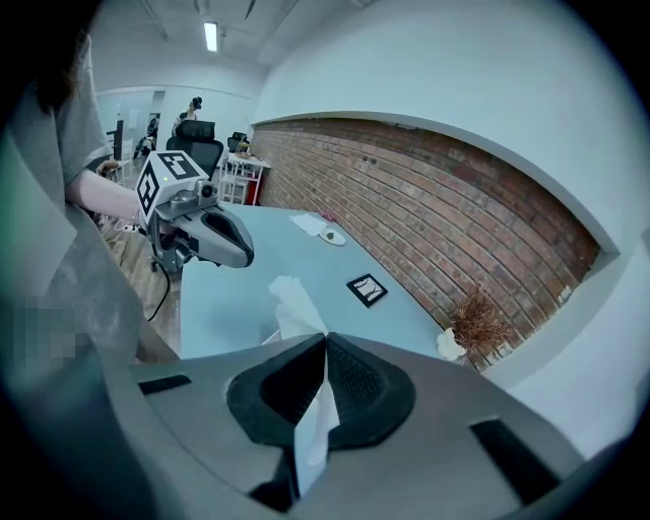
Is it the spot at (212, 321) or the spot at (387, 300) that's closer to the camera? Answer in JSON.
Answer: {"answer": "spot at (212, 321)"}
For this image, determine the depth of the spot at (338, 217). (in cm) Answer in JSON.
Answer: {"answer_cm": 100.5}
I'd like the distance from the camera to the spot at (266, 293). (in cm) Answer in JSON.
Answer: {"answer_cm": 39.6}
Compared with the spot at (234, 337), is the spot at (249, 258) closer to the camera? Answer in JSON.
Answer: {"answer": true}
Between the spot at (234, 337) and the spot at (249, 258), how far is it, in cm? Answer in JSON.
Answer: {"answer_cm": 21.3}
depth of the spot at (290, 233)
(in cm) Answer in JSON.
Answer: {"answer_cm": 68.9}
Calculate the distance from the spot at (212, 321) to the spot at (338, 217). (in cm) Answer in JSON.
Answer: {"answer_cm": 90.0}
